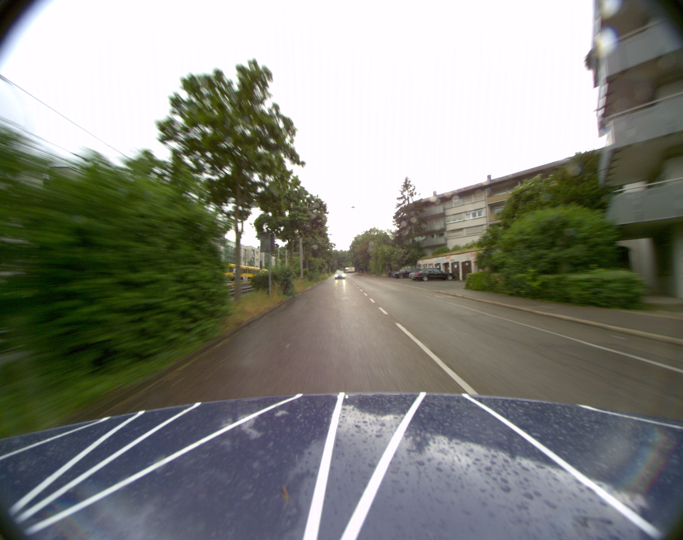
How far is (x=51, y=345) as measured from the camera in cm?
276

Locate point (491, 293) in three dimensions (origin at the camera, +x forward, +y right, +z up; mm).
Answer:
(13134, 8137, -1118)

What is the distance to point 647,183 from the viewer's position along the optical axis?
37.5ft

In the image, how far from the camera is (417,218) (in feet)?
136

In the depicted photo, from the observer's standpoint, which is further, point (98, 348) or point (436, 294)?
point (436, 294)

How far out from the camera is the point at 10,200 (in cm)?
266

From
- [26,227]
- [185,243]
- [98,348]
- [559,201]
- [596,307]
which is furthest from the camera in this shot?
[559,201]

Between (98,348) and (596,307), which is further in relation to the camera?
(596,307)

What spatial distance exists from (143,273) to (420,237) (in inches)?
1926

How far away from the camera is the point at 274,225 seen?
17.0 metres

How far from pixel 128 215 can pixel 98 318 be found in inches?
61.7

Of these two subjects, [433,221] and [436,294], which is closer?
[436,294]

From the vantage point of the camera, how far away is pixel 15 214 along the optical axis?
261cm

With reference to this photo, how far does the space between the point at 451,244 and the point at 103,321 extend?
46.8 metres

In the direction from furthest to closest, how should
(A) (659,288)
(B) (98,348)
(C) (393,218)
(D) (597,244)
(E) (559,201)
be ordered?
(C) (393,218) → (E) (559,201) → (A) (659,288) → (D) (597,244) → (B) (98,348)

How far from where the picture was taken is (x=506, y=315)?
8583mm

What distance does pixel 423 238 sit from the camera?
157ft

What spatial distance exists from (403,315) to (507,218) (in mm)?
22644

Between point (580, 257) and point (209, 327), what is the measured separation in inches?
501

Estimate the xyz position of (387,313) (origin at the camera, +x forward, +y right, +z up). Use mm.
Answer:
(9095, 1687, -1563)

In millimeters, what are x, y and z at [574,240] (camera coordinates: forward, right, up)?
(9464, 9127, 1263)

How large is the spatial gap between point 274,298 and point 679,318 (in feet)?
42.7

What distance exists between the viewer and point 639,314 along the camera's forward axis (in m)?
7.29
